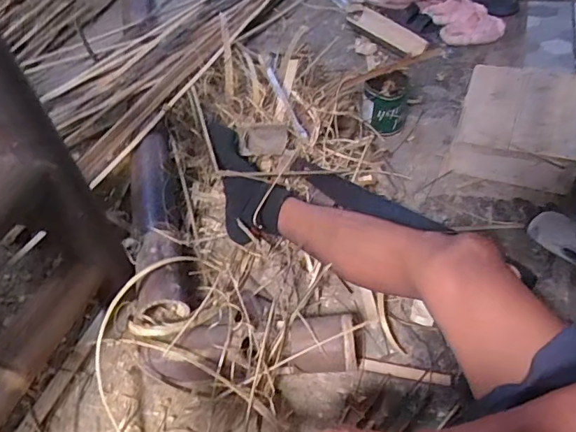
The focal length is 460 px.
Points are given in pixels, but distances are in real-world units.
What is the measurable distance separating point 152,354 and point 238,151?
0.40m

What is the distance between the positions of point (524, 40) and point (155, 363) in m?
1.17

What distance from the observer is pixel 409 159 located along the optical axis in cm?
95.2

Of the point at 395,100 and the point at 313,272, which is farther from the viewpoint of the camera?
the point at 395,100

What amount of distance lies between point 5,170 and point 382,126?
709 mm

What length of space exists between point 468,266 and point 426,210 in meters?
0.32

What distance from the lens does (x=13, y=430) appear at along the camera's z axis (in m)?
0.66

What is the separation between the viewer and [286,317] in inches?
27.65

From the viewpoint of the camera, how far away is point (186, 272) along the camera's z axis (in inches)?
29.59

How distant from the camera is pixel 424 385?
660 millimetres

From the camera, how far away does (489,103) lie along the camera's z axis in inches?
35.65

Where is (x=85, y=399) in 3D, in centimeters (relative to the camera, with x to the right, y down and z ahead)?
(-28.9, 26.4, 68.4)

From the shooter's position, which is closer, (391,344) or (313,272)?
(391,344)

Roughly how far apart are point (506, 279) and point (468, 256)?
0.169ft

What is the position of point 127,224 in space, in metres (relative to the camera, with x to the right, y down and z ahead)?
(-0.291, 0.016, 0.863)

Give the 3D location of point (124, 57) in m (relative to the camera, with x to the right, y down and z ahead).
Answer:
(-0.358, -0.350, 1.043)

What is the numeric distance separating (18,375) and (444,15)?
1249mm

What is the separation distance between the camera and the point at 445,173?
0.92m

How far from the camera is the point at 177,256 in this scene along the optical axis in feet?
2.46

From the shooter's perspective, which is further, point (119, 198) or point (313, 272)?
point (119, 198)

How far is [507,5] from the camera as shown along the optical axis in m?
1.22

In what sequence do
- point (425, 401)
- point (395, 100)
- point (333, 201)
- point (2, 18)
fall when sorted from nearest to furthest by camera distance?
point (425, 401)
point (333, 201)
point (395, 100)
point (2, 18)

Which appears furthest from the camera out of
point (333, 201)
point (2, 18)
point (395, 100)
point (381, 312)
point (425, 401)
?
point (2, 18)
